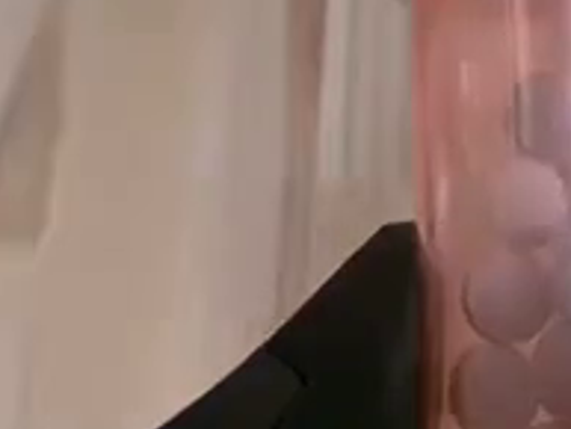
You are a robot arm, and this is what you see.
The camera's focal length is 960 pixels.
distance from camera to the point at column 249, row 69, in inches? Depth: 13.8 in.
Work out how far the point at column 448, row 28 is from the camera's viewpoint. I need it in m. It's roughly 0.092 m from the lens.
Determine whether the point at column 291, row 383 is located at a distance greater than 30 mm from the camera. Yes
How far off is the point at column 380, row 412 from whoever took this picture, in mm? Roughly 72 mm from the viewpoint.
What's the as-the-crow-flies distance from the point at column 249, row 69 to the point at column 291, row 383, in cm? 28.9 cm or so.
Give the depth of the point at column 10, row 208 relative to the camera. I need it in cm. Somewhere near 35.2 cm.
